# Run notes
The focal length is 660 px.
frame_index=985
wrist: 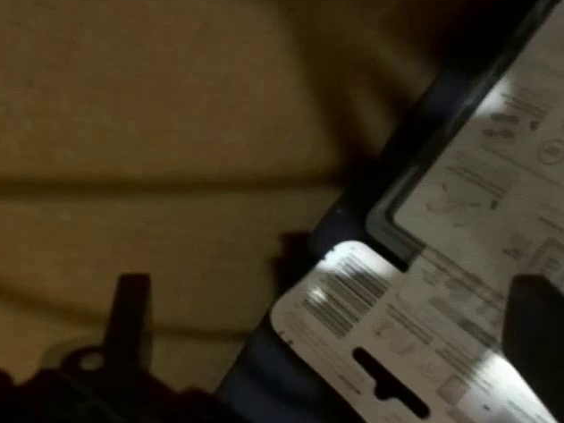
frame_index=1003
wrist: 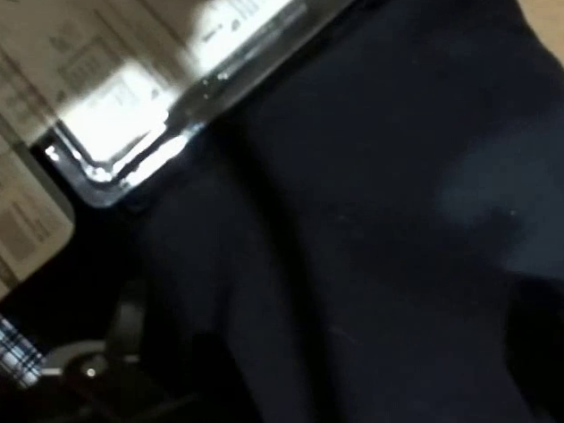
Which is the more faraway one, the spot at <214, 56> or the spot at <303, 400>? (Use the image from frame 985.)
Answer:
the spot at <303, 400>
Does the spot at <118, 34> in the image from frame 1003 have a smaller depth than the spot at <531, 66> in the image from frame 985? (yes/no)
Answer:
yes
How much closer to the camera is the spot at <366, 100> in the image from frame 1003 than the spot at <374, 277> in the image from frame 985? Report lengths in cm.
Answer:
3.9 cm
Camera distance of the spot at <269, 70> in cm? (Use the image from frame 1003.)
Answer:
18.9 cm
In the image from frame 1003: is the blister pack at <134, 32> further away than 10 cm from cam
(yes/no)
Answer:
yes
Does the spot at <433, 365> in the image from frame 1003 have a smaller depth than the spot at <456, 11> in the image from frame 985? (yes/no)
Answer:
yes
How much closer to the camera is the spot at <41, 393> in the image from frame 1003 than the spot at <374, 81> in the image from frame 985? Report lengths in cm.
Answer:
15.6 cm
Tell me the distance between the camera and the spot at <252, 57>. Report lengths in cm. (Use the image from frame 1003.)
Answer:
18.6 cm
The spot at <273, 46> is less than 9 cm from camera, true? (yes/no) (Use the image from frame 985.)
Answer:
no
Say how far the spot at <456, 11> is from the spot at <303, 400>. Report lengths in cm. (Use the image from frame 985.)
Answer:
17.2 cm
